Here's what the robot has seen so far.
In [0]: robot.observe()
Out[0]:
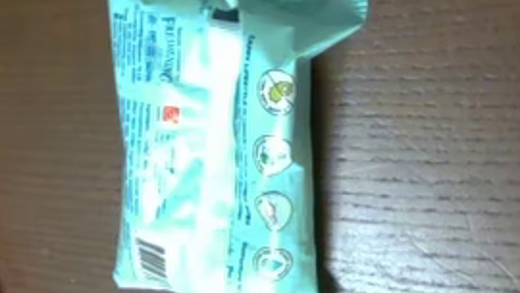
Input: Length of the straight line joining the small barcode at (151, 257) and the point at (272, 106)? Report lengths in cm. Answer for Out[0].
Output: 7.6
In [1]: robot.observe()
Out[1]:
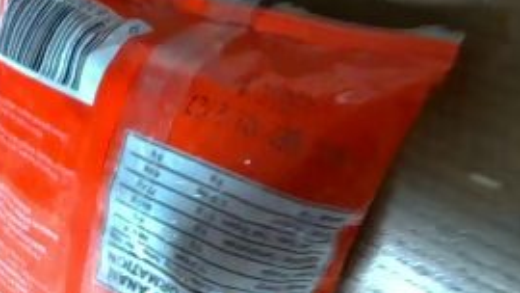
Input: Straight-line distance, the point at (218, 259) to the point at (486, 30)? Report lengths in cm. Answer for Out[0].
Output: 10.7
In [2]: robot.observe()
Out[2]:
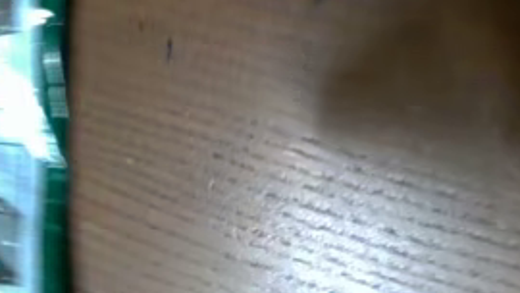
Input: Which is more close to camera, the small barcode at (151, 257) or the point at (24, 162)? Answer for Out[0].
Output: small barcode at (151, 257)
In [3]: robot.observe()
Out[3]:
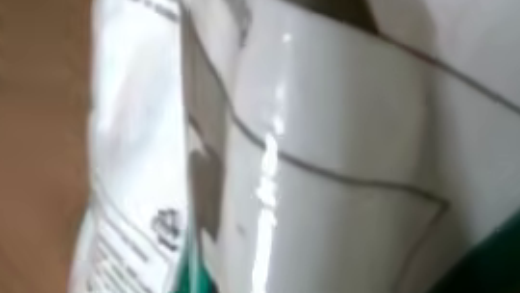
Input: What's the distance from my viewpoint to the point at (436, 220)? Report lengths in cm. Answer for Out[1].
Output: 12.2
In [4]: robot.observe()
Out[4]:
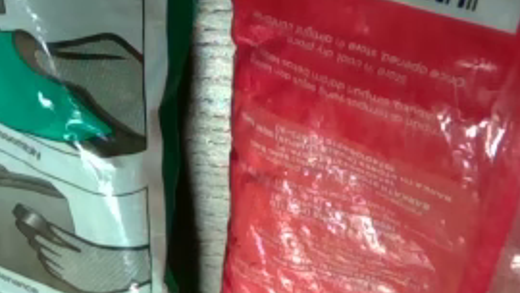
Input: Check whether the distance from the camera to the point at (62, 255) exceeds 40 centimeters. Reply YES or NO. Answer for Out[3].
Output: NO
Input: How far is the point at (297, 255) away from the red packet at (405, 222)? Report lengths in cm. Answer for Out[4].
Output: 2.5
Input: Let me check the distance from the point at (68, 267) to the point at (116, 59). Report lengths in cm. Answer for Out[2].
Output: 6.3
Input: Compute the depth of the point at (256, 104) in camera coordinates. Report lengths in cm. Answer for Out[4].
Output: 10.8
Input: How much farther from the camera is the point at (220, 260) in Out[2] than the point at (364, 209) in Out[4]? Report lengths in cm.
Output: 4.6
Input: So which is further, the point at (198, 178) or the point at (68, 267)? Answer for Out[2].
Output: point at (68, 267)
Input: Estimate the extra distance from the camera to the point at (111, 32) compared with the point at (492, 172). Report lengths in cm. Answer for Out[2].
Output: 2.6
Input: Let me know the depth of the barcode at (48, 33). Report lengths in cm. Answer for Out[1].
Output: 13.1
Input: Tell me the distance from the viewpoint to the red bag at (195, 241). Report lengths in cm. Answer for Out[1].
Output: 11.0
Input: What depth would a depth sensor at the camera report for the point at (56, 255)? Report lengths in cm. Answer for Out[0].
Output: 25.9
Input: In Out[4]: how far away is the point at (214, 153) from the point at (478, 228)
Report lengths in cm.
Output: 6.7
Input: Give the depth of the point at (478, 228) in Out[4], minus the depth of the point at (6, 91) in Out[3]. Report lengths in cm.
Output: -12.6
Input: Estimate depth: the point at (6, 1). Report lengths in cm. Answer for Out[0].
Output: 22.5
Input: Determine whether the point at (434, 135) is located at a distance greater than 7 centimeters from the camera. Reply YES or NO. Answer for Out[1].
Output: YES
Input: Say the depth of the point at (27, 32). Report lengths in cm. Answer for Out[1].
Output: 13.5
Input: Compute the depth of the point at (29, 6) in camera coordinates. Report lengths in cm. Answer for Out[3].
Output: 21.2
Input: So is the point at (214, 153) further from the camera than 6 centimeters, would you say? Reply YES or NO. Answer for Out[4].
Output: YES
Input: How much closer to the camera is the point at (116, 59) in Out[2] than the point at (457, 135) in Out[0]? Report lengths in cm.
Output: 3.9
